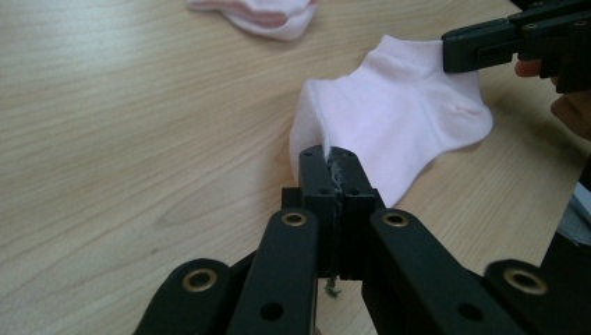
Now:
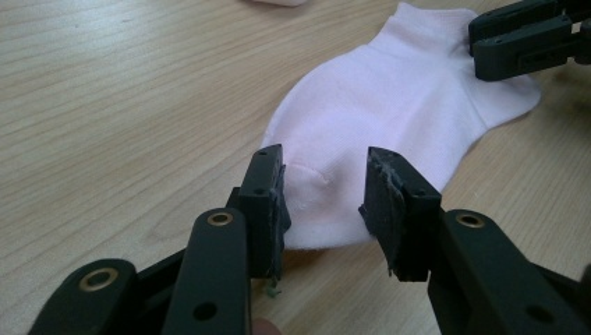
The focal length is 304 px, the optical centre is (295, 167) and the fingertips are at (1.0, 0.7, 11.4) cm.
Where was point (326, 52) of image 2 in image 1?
[313, 80]
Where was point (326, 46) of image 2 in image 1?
[313, 76]
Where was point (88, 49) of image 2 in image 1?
[111, 63]
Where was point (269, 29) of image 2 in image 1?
[265, 58]
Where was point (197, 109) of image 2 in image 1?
[202, 120]
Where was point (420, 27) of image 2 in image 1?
[397, 58]
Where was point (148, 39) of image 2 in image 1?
[162, 59]
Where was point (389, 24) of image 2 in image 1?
[369, 57]
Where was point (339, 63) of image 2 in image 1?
[324, 89]
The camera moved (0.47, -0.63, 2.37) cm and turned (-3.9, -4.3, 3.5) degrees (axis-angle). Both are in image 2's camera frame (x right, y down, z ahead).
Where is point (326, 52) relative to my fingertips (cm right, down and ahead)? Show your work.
Match in image 1: (313, 80)
Lens distortion: small
Corrected for the turn = (313, 80) rotated by (3.9, 4.3, -3.5) degrees = (331, 55)
Shift in x = 331 - 326 = 5 px, too small to triangulate
Estimated depth ≈ 15.8 cm
Right of the camera = (x - centre x) × depth / focal length = (326 - 295) × 15.8 / 304 = 1.6 cm
Down from the camera = (y - centre y) × depth / focal length = (52 - 167) × 15.8 / 304 = -6.0 cm
Offset = (right, down, depth) - fingertips = (1.6, -6.0, 15.8) - (1.0, 0.7, 11.4) = (0.6, -6.7, 4.4) cm
Is that point where the fingertips would close? no
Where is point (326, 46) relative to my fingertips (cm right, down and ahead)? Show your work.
Match in image 1: (313, 76)
Lens distortion: small
Corrected for the turn = (313, 76) rotated by (3.9, 4.3, -3.5) degrees = (330, 51)
Shift in y = 51 - 46 = 5 px, too small to triangulate
Estimated depth ≈ 16.0 cm
Right of the camera = (x - centre x) × depth / focal length = (326 - 295) × 16.0 / 304 = 1.6 cm
Down from the camera = (y - centre y) × depth / focal length = (46 - 167) × 16.0 / 304 = -6.4 cm
Offset = (right, down, depth) - fingertips = (1.6, -6.4, 16.0) - (1.0, 0.7, 11.4) = (0.6, -7.1, 4.6) cm
Is that point where the fingertips would close? no
